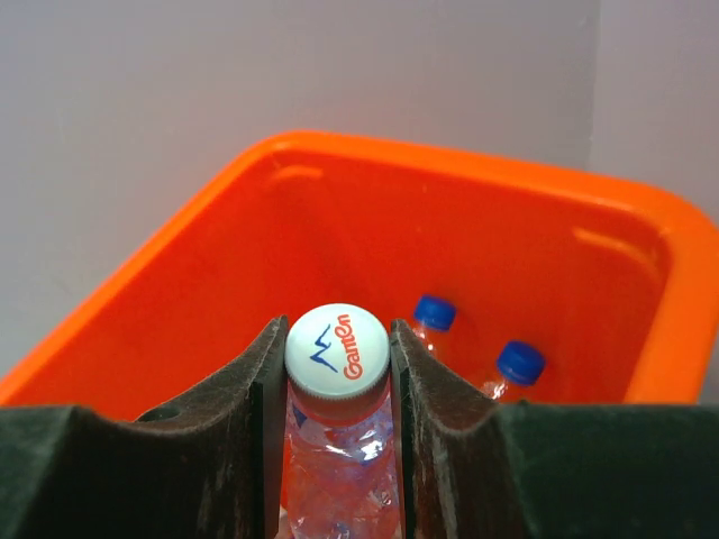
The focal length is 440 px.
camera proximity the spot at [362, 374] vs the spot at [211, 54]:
the spot at [362, 374]
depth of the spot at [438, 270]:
11.8 in
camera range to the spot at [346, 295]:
15.3 in
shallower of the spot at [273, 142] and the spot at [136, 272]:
the spot at [136, 272]
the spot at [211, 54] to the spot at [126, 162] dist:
4.3 in
